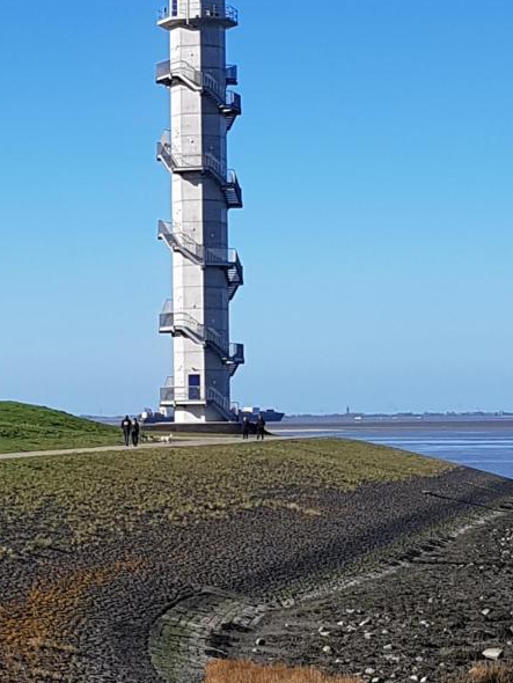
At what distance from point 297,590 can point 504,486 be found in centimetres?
3545

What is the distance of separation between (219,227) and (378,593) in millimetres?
44286

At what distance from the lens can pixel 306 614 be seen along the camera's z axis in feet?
87.5

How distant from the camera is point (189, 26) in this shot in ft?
239

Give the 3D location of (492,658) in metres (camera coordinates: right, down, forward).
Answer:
(4.03, 5.41, 21.12)

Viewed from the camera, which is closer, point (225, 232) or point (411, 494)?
point (411, 494)

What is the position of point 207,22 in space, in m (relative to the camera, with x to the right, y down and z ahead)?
(-2.88, -18.81, 72.86)

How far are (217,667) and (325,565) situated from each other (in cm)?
1461

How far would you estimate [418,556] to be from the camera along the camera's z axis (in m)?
38.2

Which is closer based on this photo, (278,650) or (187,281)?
(278,650)

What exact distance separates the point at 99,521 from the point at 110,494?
420cm

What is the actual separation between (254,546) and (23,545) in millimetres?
8047

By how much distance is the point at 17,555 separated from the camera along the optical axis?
27.3m

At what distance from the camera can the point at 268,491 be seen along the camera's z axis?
146 ft

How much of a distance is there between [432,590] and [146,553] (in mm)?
7032

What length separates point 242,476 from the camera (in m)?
46.4

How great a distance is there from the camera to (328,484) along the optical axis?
163ft

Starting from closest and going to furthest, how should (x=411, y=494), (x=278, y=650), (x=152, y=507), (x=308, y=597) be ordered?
1. (x=278, y=650)
2. (x=308, y=597)
3. (x=152, y=507)
4. (x=411, y=494)

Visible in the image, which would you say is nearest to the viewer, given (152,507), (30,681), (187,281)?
(30,681)

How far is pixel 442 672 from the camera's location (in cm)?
1994

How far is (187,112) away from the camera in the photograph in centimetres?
7173

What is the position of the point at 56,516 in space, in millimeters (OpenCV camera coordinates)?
(-5304, 4647, 32378)

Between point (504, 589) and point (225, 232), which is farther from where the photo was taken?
point (225, 232)
